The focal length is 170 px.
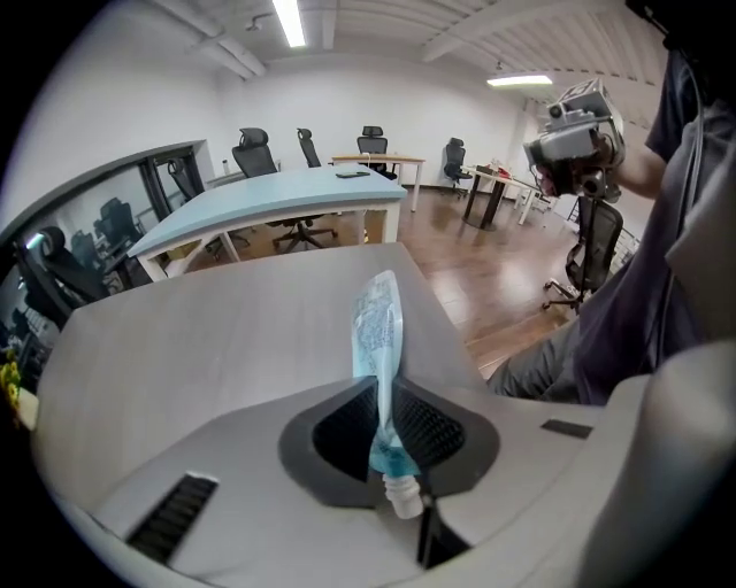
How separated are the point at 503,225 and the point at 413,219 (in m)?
1.61

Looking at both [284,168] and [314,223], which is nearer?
[314,223]

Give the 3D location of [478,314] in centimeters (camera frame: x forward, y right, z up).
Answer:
(112.8, 68.8, -19.5)

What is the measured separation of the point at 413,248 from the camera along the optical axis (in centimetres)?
167.5

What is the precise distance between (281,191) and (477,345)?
1.26 meters

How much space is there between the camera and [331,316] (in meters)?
0.18

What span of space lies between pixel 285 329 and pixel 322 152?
3.60 meters

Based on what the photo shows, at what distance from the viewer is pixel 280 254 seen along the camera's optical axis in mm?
1491

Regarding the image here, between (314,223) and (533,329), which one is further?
(314,223)

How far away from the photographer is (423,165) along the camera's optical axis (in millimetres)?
3239

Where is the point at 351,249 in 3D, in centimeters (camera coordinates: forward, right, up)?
(26.9, -4.8, 5.9)

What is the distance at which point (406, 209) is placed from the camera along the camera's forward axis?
2460 millimetres

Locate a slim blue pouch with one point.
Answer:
[377,329]

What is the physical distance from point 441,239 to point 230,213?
1860mm

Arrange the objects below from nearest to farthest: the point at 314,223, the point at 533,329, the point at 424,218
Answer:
the point at 533,329, the point at 314,223, the point at 424,218

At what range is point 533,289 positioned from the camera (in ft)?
4.42

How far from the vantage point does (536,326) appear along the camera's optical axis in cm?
104.8

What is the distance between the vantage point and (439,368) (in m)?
0.14
